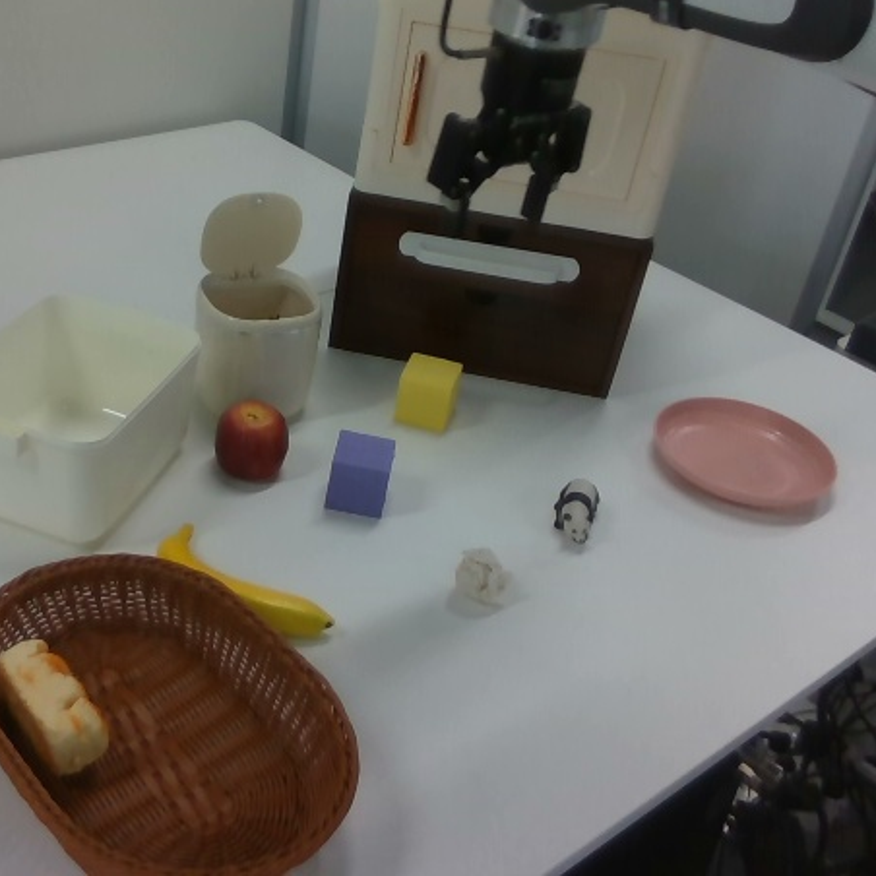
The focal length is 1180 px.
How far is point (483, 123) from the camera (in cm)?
94.5
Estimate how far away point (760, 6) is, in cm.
65.3
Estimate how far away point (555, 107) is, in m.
0.93
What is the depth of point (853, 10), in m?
0.62
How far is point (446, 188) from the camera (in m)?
0.95
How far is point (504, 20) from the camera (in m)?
0.90
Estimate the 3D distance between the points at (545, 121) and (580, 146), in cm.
5.6
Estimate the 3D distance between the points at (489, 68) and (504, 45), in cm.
2.2
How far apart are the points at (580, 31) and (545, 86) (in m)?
0.05
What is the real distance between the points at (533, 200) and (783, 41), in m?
0.39
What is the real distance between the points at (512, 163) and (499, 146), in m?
0.03
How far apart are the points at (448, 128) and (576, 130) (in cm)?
12.8
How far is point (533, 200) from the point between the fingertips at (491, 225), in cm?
4.7
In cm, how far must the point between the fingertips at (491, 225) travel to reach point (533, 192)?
5.0
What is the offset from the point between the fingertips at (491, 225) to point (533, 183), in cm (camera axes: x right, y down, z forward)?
3.8, -3.8, 0.6
